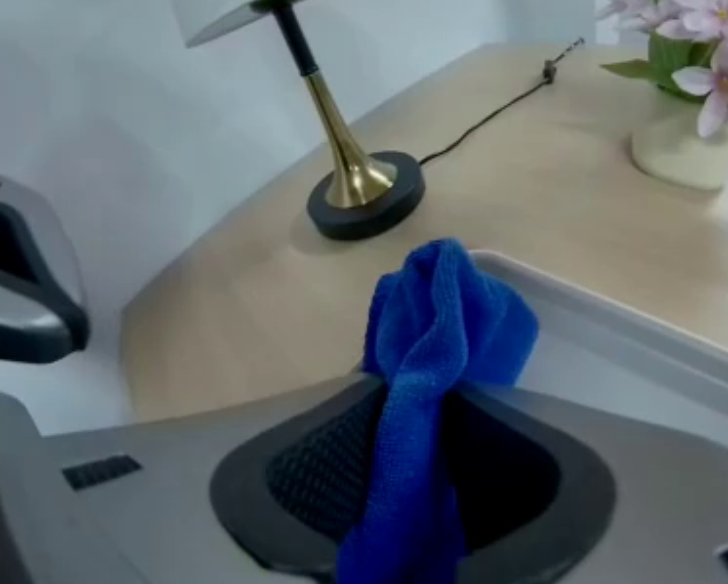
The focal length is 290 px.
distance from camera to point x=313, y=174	0.411 meters
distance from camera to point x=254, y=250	0.346 meters
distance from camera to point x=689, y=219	0.140 meters
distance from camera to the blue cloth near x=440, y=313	0.100 meters
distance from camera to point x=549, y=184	0.224 meters
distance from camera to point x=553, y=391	0.133 meters
